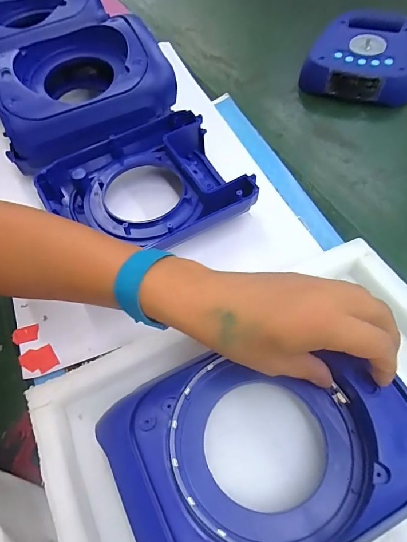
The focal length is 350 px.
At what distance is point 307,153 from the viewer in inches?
20.36

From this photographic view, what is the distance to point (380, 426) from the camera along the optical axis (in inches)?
9.88

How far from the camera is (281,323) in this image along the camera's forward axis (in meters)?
0.223

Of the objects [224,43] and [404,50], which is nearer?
[404,50]

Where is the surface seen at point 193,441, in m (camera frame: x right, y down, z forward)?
(-0.008, 0.136, 0.274)

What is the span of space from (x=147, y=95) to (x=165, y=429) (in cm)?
40.1

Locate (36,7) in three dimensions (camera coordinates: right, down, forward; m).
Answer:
(-0.270, -0.424, 0.583)

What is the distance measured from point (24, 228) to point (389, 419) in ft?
0.998

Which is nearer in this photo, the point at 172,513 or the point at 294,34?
the point at 172,513

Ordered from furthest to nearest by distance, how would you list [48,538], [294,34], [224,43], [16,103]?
[224,43] > [294,34] > [16,103] > [48,538]

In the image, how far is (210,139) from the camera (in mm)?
627

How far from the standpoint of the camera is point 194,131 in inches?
18.42

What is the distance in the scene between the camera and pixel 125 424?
0.883 feet

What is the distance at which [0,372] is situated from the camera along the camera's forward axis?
44.05 inches

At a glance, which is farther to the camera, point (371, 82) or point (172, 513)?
point (371, 82)

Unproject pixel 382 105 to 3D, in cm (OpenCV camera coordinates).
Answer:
(27.5, -25.5, 57.1)

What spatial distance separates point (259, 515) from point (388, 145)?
0.506 metres

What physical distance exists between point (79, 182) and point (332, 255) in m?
0.306

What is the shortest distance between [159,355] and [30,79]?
16.22 inches

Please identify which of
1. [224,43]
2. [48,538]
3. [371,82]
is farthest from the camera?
[224,43]

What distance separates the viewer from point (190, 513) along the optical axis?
22.9 cm

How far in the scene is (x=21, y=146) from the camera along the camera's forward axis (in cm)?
43.8

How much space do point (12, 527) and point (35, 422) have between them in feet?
0.403
